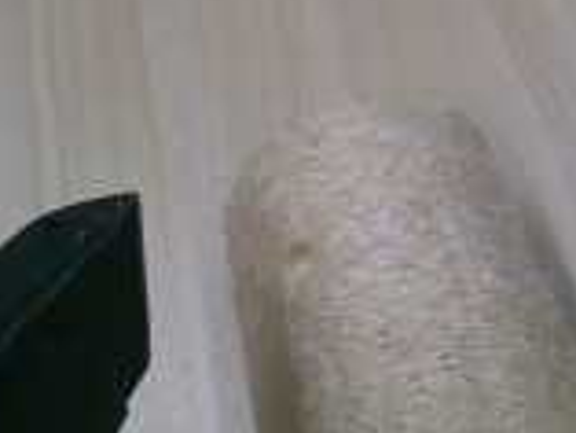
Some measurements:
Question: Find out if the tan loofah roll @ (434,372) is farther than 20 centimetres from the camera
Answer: no

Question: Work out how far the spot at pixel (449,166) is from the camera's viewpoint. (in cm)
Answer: 11.6 centimetres

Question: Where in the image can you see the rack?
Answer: I don't see any rack in this image.

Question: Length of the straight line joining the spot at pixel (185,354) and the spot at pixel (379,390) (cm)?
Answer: 6.7 centimetres

